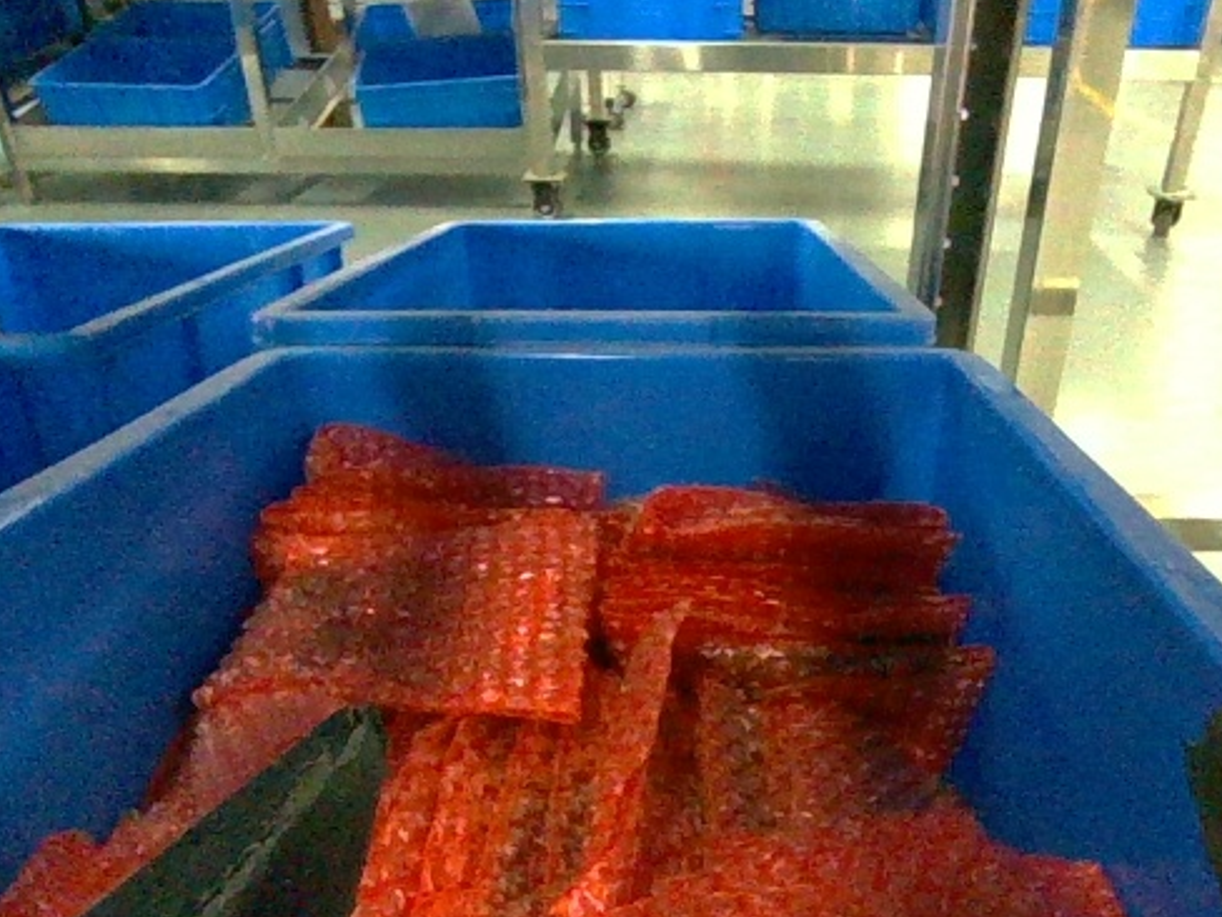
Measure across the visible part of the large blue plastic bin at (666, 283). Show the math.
True span ≈ 34.8 cm
Endpoints: (321, 283), (895, 283)
Span in the image = 895 - 321 = 574 px
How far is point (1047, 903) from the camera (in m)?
0.25
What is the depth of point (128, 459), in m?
0.35
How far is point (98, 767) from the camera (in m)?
0.33
